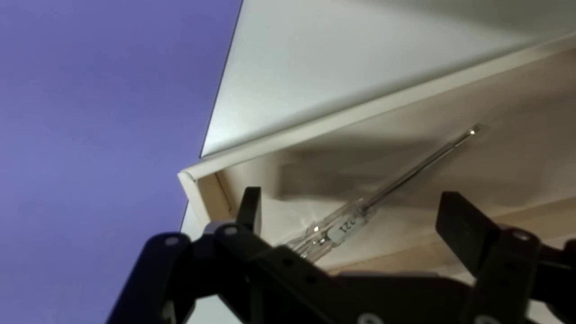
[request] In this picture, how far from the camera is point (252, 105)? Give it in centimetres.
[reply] About 17.3 centimetres.
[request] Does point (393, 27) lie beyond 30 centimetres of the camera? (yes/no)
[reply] No
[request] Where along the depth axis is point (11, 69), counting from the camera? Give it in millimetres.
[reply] Depth: 176 millimetres.
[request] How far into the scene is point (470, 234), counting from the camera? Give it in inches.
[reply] It's 5.2 inches away.
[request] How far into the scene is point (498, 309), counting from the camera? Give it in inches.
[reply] Close to 2.9 inches.
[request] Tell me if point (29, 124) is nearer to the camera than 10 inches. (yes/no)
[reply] Yes
